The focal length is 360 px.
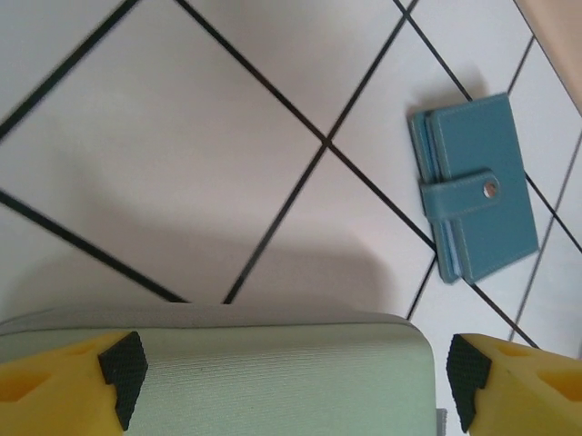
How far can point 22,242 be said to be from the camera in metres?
0.119

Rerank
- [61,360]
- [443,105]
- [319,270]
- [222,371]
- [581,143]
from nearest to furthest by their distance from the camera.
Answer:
[61,360] → [222,371] → [319,270] → [443,105] → [581,143]

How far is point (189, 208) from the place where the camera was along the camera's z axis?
0.146m

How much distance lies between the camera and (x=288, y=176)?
0.168 m

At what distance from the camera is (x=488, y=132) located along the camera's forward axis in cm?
21.2

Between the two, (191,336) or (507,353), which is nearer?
(507,353)

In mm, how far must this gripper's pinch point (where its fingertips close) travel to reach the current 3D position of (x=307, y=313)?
72

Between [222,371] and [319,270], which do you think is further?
[319,270]

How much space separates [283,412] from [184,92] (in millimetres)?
130

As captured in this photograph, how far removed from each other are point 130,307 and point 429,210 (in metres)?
0.161

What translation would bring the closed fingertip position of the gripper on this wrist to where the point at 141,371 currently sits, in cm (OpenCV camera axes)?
(-4.0, 0.6, 0.0)

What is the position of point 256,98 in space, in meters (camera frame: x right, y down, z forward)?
(-0.015, -0.055, 0.161)

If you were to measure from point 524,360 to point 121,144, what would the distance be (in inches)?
5.48

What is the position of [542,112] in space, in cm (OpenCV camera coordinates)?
(19.8, -8.4, 27.8)

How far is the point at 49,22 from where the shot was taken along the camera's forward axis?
12.4 centimetres

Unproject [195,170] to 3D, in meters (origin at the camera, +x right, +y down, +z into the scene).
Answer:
(-0.038, -0.020, 0.147)

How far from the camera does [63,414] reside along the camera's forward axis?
64 millimetres

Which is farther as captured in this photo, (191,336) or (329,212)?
(329,212)

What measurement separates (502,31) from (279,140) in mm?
205

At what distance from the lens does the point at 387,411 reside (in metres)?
0.152

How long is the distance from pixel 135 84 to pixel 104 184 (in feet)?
0.134

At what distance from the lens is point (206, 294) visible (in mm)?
148

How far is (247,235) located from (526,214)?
0.601 ft

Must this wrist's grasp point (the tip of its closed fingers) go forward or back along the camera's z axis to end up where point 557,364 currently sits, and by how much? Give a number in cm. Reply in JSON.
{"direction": "back", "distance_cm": 2.1}

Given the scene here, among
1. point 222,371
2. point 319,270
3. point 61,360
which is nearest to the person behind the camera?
point 61,360

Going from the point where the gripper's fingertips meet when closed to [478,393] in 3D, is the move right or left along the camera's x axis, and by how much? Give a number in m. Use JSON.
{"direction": "right", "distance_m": 0.041}

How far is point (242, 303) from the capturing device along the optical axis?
156mm
